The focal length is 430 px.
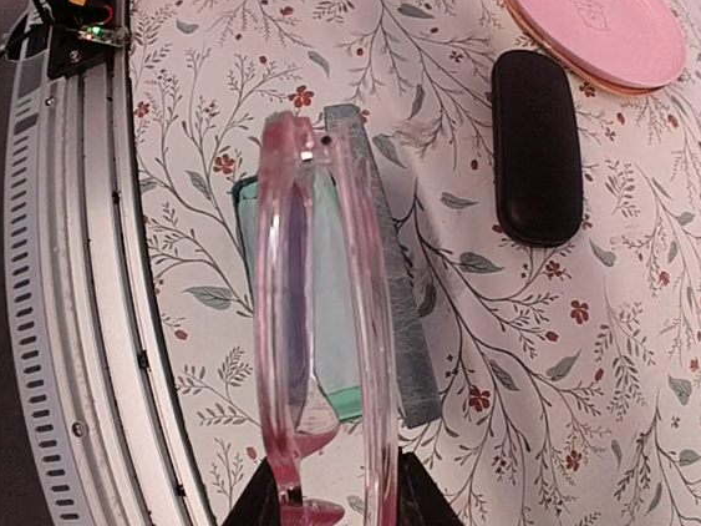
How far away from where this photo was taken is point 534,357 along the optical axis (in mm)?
262

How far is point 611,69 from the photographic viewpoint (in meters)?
0.303

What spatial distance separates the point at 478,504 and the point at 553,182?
0.215m

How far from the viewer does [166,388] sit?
0.248 m

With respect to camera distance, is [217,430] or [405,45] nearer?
[217,430]

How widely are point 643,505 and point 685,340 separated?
0.437 ft

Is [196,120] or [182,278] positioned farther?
[196,120]

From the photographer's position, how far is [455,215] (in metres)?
0.282

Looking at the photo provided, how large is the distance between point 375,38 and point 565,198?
0.197m

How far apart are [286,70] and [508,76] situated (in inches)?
6.65

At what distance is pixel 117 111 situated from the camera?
0.961 ft

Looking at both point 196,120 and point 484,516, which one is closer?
point 484,516

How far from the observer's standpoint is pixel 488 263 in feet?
0.902

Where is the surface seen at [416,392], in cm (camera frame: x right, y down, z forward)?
(2.9, 5.5, 17.6)

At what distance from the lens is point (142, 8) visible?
0.322m

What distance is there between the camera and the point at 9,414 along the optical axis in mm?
232

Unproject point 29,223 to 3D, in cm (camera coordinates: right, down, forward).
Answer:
(-25.2, -3.0, 26.7)
